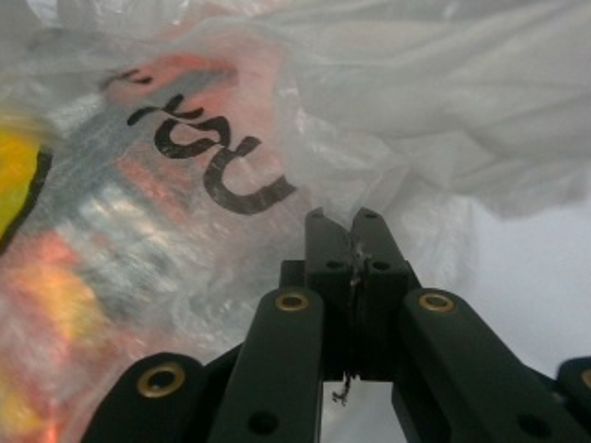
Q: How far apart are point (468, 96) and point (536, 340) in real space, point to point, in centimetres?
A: 11.9 centimetres.
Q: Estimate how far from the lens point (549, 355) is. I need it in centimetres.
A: 15.1 centimetres.
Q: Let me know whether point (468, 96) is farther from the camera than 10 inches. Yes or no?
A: No.
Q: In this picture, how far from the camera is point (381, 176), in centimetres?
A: 18.3 centimetres.
